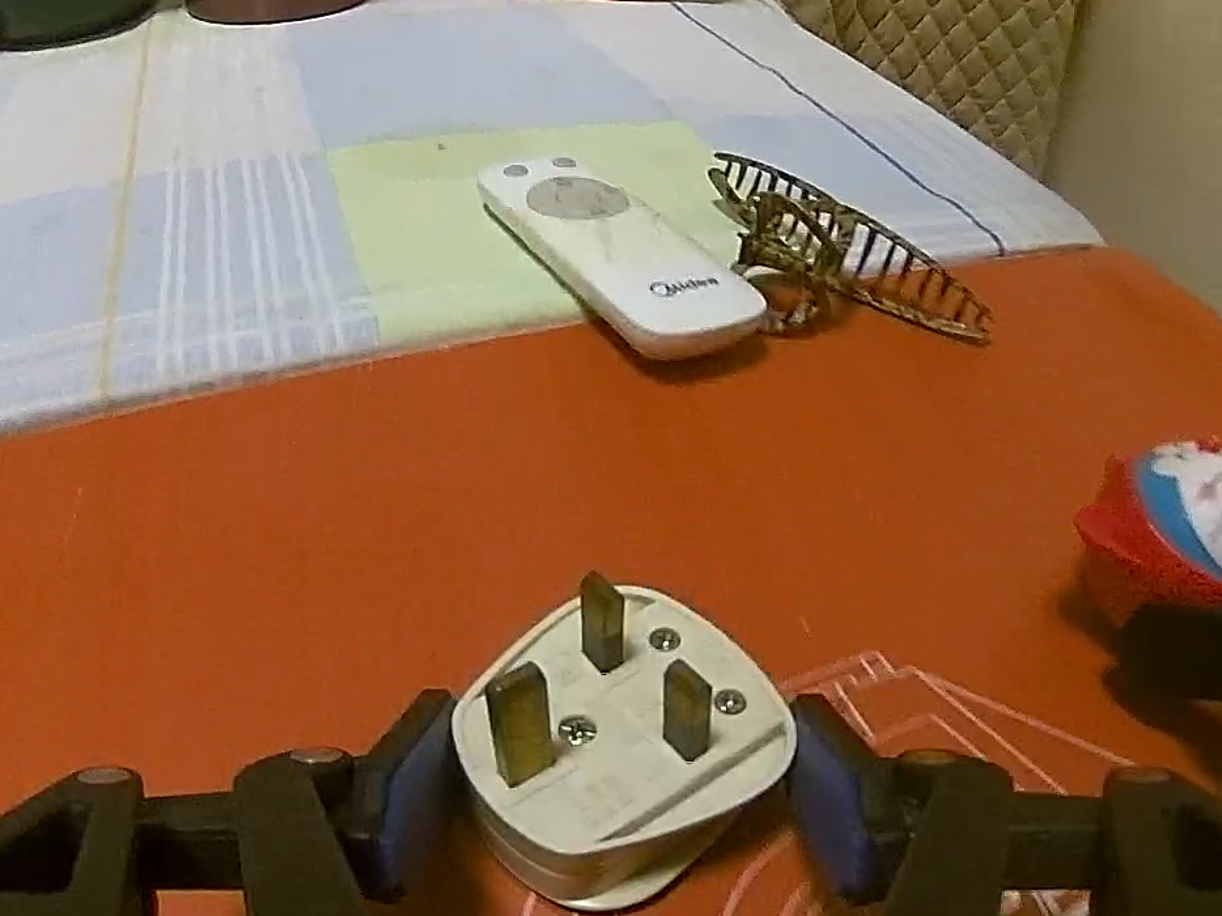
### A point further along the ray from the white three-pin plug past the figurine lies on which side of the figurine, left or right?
right

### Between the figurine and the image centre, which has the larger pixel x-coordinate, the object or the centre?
the object

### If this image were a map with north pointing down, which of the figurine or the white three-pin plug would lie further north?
the white three-pin plug

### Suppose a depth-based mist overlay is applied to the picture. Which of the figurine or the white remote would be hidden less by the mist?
the figurine

